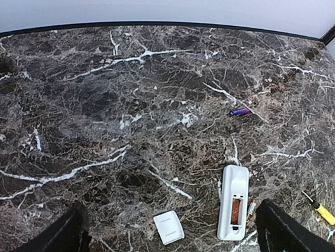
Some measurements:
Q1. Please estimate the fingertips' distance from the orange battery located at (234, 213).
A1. 285 mm

